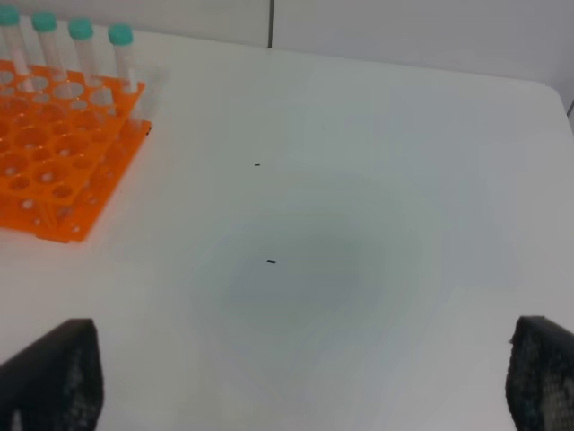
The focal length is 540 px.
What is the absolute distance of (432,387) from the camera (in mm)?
409

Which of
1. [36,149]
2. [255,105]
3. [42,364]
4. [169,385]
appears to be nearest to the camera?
[42,364]

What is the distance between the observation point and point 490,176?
56.5 centimetres

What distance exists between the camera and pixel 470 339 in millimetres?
438

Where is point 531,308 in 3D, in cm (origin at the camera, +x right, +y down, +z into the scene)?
(20.3, 7.7, 46.2)

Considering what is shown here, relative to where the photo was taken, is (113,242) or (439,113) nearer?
(113,242)

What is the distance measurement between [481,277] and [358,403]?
0.540 ft

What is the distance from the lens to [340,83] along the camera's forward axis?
655 millimetres

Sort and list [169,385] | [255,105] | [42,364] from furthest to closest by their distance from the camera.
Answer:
[255,105] → [169,385] → [42,364]

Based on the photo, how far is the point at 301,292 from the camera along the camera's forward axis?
17.96 inches

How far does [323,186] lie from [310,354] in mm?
181

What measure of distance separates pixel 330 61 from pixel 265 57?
0.081 metres

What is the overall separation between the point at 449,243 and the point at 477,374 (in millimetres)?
127

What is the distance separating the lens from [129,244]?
18.75 inches

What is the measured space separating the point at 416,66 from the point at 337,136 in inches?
6.90

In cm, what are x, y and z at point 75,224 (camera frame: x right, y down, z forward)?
(-18.4, 0.7, 47.6)

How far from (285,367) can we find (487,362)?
15.7 centimetres

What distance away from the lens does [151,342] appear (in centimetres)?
41.7

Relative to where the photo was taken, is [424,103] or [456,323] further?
[424,103]

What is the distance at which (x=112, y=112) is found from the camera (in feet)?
1.701

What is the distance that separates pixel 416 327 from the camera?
0.442 metres

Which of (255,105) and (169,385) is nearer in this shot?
(169,385)

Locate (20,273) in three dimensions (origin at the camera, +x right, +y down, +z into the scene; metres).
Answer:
(-0.219, 0.047, 0.449)
